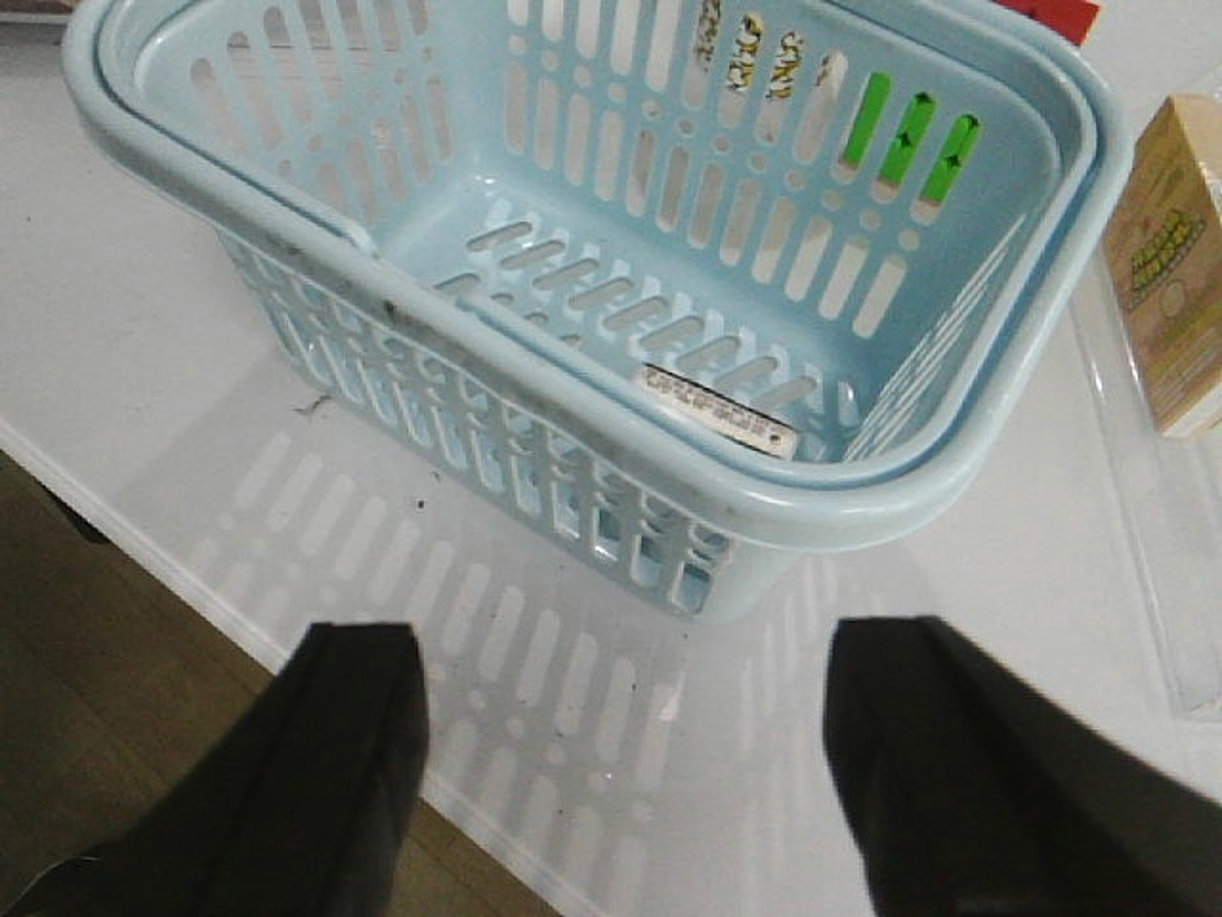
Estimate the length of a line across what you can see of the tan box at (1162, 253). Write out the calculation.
Physical size ≈ 16.5 cm
Opposite edges: (1162, 107), (1162, 430)
Apparent size = 430 − 107 = 323 px
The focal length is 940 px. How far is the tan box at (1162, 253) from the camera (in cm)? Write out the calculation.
Distance = focal length × physical size / apparent size = 940 × 16.5 / 323 = 48.0 cm
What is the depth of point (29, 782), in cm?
107.4
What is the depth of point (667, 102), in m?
0.426
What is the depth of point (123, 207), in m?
0.502
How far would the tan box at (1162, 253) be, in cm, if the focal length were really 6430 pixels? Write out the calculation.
Distance = focal length × physical size / apparent size = 6430 × 16.5 / 323 = 328.5 cm
